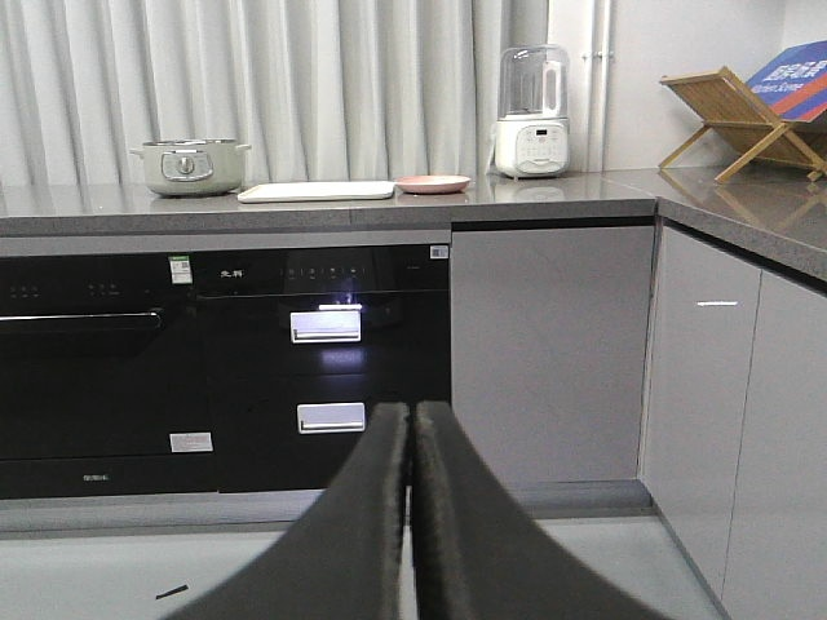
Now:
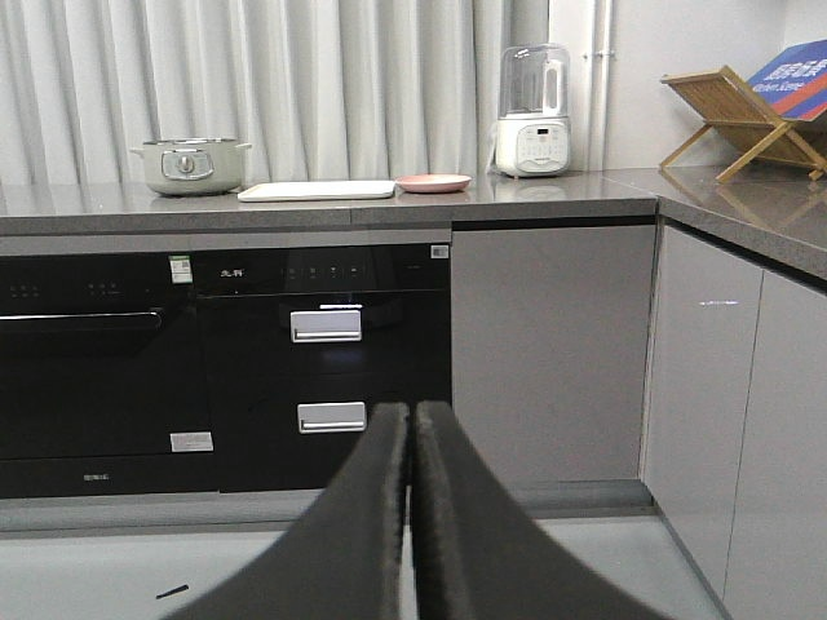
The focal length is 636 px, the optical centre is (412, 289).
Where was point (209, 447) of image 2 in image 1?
[209, 448]
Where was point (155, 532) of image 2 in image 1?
[155, 533]
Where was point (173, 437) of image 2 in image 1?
[173, 437]
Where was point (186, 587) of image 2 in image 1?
[186, 587]
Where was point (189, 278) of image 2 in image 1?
[189, 278]
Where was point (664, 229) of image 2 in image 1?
[663, 229]
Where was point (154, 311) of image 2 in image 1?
[154, 312]
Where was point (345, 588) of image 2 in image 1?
on the gripper
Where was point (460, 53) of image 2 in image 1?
[459, 54]
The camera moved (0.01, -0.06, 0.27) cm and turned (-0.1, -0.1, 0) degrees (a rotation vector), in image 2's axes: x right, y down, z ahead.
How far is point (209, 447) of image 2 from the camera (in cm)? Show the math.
Match in image 1: (209, 448)
Lens distortion: small
Corrected for the turn = (209, 448) rotated by (0.1, 0.1, 0) degrees = (210, 447)
Shift in x = 210 - 209 = 1 px, too small to triangulate
Depth by eye ~ 160.0 cm
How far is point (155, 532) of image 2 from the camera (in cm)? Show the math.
Match in image 1: (155, 533)
Lens distortion: small
Corrected for the turn = (155, 533) rotated by (0.1, 0.1, 0) degrees = (156, 532)
Shift in x = 156 - 155 = 1 px, too small to triangulate
Depth by eye ~ 165.9 cm
